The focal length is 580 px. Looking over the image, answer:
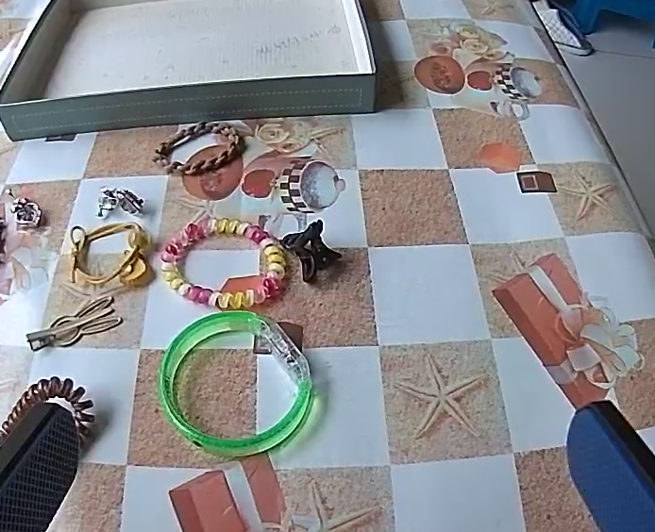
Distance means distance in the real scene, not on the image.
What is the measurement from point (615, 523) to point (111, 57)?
0.508 metres

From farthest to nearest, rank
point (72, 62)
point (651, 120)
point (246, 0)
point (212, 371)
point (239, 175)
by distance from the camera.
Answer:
point (651, 120) → point (246, 0) → point (72, 62) → point (239, 175) → point (212, 371)

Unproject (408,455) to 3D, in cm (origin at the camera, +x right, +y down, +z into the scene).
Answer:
(3.9, 9.2, 27.0)

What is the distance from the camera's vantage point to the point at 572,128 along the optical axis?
41.1 centimetres

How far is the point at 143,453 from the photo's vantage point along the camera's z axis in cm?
26.7

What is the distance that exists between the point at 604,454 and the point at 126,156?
37.7 centimetres

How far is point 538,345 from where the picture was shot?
0.307 m

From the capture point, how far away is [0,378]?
0.938ft

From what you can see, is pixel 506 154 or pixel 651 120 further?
pixel 651 120

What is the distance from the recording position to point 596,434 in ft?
0.311

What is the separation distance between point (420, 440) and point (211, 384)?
0.359ft

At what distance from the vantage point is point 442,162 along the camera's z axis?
1.291 ft

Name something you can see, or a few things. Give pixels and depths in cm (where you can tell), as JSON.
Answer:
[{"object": "gold clip", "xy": [75, 326], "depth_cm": 30.6}, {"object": "braided brown bracelet", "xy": [200, 147]}, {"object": "pastel bead bracelet", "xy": [224, 262]}, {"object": "empty grey-green tray", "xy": [186, 100], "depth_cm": 39.5}, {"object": "brown spiral hair tie", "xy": [80, 405]}, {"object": "green bangle", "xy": [238, 385]}]

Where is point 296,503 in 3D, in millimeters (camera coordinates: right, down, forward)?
(-14, 111, 256)

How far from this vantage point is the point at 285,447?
0.893 ft

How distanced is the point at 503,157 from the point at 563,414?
193 millimetres

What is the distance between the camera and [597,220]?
35.7 cm

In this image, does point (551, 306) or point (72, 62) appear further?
point (72, 62)
